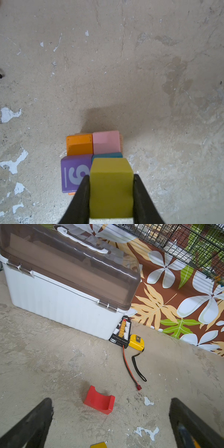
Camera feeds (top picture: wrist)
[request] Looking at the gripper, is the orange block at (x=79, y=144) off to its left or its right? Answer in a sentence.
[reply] Horizontally, the orange block at (x=79, y=144) is offset from the gripper to the left.
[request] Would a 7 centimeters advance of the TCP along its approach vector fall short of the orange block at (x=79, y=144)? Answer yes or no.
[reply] no
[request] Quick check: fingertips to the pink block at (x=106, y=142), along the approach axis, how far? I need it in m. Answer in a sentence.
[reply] For the fingertips to be even with the pink block at (x=106, y=142), the arm must advance 0.046 meters.
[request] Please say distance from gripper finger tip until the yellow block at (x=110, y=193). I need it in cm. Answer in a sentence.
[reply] The distance separating the yellow block at (x=110, y=193) from the fingertips is 0.8 centimeters.
